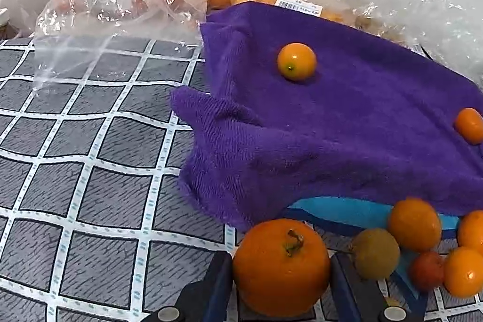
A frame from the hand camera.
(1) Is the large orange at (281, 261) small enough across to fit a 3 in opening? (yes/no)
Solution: yes
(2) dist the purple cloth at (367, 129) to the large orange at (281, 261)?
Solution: Straight line: 6.2 in.
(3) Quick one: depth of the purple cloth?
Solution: It's about 8.8 in away.
